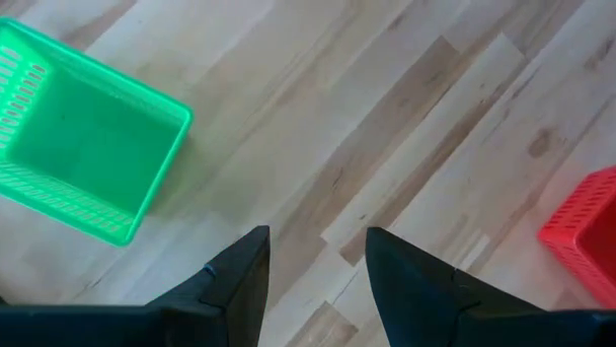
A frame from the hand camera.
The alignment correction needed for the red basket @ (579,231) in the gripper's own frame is 22.9 cm to the right and 7.4 cm down.
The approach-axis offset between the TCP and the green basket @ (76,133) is 18.5 cm.
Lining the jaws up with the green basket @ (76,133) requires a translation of 20.1 cm to the left and 0.1 cm up.
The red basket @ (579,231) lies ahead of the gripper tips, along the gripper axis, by 14.8 cm.
